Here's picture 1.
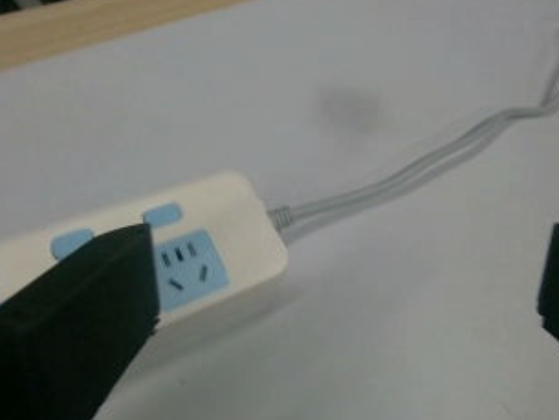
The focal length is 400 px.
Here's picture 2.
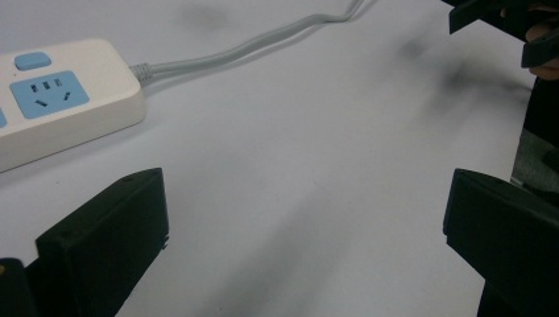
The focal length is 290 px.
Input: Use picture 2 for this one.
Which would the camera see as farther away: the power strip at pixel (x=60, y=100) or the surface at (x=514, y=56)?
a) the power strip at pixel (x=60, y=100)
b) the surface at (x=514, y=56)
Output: b
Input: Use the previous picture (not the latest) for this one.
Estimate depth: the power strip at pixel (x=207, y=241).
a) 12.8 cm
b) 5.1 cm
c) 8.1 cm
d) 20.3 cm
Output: d
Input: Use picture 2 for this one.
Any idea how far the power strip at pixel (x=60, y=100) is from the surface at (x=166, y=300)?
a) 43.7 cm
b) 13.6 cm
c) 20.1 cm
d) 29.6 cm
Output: b
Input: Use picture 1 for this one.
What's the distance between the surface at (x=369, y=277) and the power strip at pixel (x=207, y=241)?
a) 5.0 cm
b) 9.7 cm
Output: b
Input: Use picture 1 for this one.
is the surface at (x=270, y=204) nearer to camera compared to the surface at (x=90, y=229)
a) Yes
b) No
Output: b
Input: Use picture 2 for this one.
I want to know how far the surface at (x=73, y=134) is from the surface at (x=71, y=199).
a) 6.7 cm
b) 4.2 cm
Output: b
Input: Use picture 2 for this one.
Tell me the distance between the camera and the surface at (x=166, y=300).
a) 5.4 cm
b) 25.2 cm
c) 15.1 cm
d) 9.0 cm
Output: c
